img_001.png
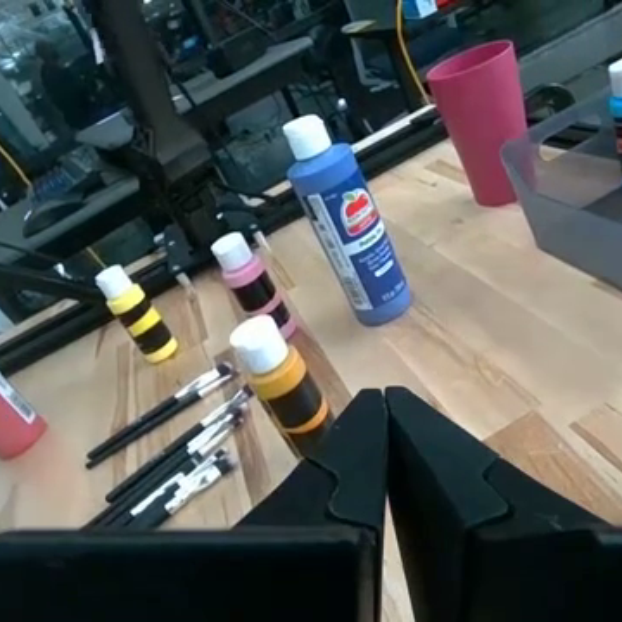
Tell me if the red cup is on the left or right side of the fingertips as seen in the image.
right
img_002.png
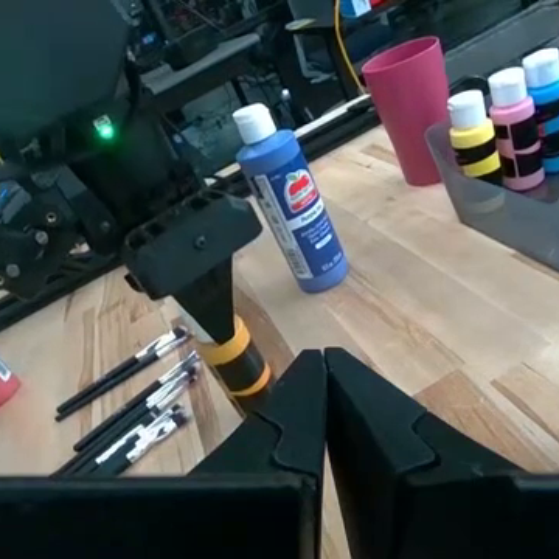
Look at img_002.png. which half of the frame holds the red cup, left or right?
right
